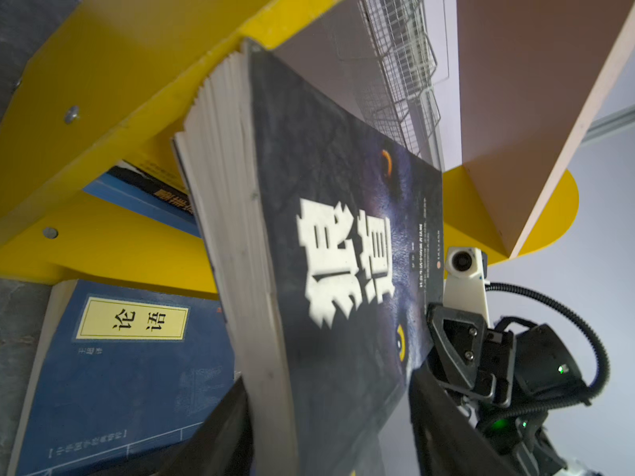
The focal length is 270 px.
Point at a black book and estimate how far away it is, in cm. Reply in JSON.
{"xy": [318, 202], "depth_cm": 9.5}
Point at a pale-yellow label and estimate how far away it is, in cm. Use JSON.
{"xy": [117, 319], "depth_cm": 23.4}
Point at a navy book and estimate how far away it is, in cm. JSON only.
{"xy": [133, 369], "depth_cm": 23.7}
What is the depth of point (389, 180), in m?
0.156
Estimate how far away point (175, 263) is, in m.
0.318
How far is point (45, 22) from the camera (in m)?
0.283
